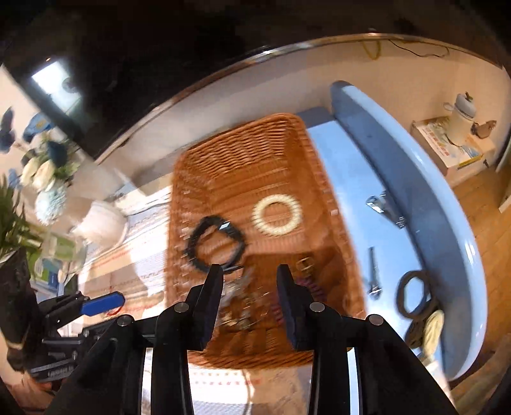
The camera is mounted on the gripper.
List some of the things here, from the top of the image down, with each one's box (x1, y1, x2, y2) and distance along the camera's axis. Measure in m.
- brown wicker basket: [167, 114, 365, 368], 0.305 m
- white flower pot: [73, 200, 128, 249], 0.314 m
- black wristband: [184, 215, 246, 275], 0.202 m

